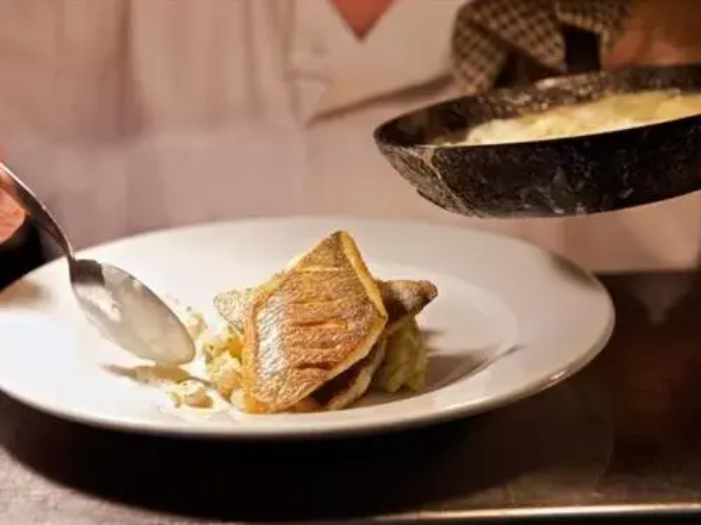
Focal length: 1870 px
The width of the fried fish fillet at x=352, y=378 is 5.8 cm.
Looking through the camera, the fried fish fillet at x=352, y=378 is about 81.8 cm away.
